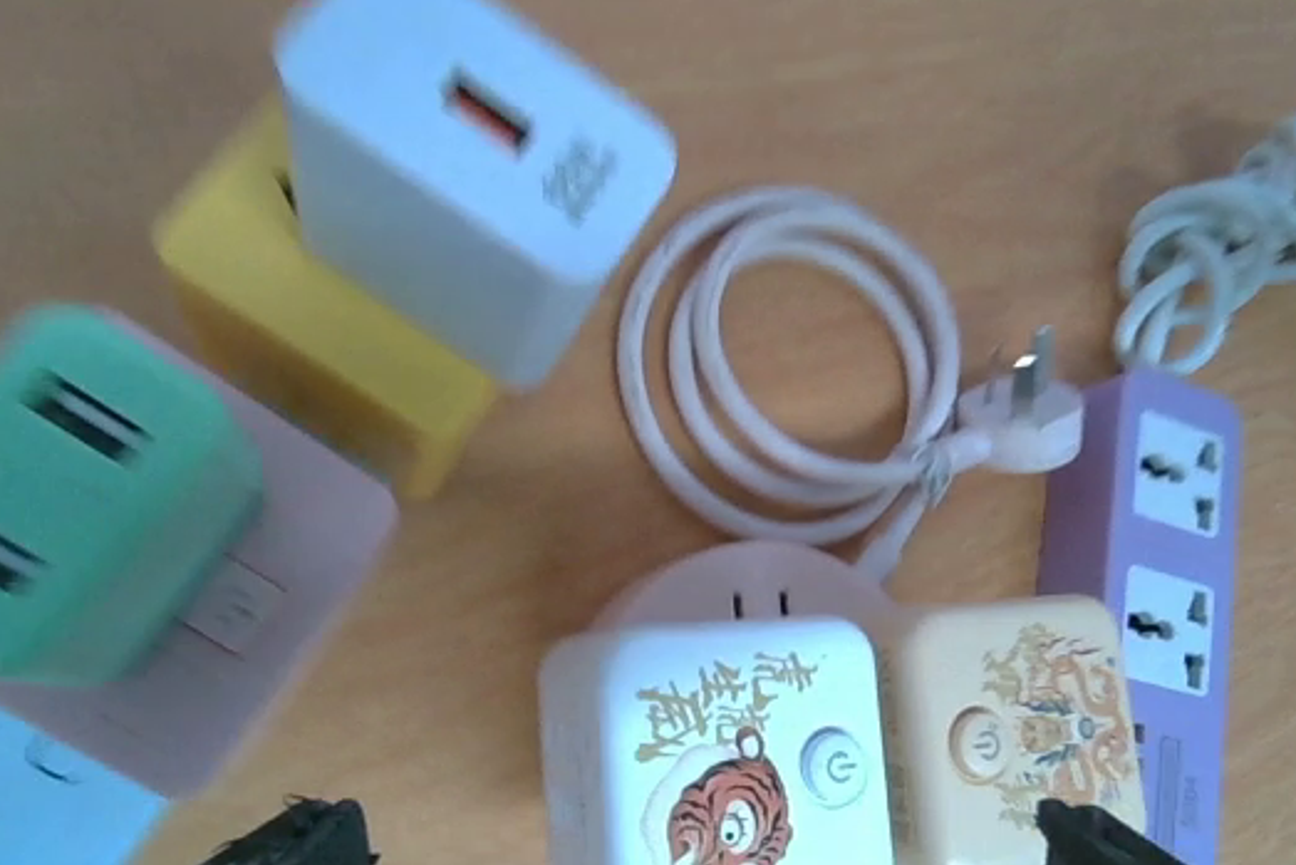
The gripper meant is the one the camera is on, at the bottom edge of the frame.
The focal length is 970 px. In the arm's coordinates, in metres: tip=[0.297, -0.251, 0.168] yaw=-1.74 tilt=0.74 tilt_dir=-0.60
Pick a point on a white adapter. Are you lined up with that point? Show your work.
White adapter: at (477, 174)
Going straight down, the gripper lands at: (468, 769)
Gap right in the picture ≈ -0.022 m
Gap up in the picture ≈ 0.082 m
Picture right, in the arm's axes = (cos(yaw), sin(yaw)) = (cos(-1.74), sin(-1.74)) = (-0.168, -0.986)
Picture up, in the arm's axes = (-sin(yaw), cos(yaw)) = (0.986, -0.168)
Move = gap right × picture right + gap up × picture up = -0.022 × (-0.168, -0.986) + 0.082 × (0.986, -0.168) = (0.085, 0.008) m
Goal = tip + move = (0.297, -0.251) + (0.085, 0.008) = (0.382, -0.243) m
Length of the move = √(0.085² + 0.008²) = 0.085 m
Lined up (within 0.02 m)? 0.085 ≥ 0.02, so no
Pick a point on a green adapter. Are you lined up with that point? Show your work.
Green adapter: at (85, 479)
Going straight down, the gripper lands at: (468, 769)
Gap right in the picture ≈ -0.063 m
Gap up in the picture ≈ 0.039 m
Picture right, in the arm's axes = (cos(yaw), sin(yaw)) = (cos(-1.74), sin(-1.74)) = (-0.168, -0.986)
Picture up, in the arm's axes = (-sin(yaw), cos(yaw)) = (0.986, -0.168)
Move = gap right × picture right + gap up × picture up = -0.063 × (-0.168, -0.986) + 0.039 × (0.986, -0.168) = (0.049, 0.056) m
Goal = tip + move = (0.297, -0.251) + (0.049, 0.056) = (0.346, -0.195) m
Length of the move = √(0.049² + 0.056²) = 0.074 m
Lined up (within 0.02 m)? 0.074 ≥ 0.02, so no
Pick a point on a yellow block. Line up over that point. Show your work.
Yellow block: at (283, 325)
Going straight down, the gripper lands at: (468, 769)
Gap right in the picture ≈ -0.048 m
Gap up in the picture ≈ 0.077 m
Picture right, in the arm's axes = (cos(yaw), sin(yaw)) = (cos(-1.74), sin(-1.74)) = (-0.168, -0.986)
Picture up, in the arm's axes = (-sin(yaw), cos(yaw)) = (0.986, -0.168)
Move = gap right × picture right + gap up × picture up = -0.048 × (-0.168, -0.986) + 0.077 × (0.986, -0.168) = (0.084, 0.034) m
Goal = tip + move = (0.297, -0.251) + (0.084, 0.034) = (0.381, -0.217) m
Length of the move = √(0.084² + 0.034²) = 0.091 m
Already lined up (within 0.02 m)? 0.091 ≥ 0.02, so no
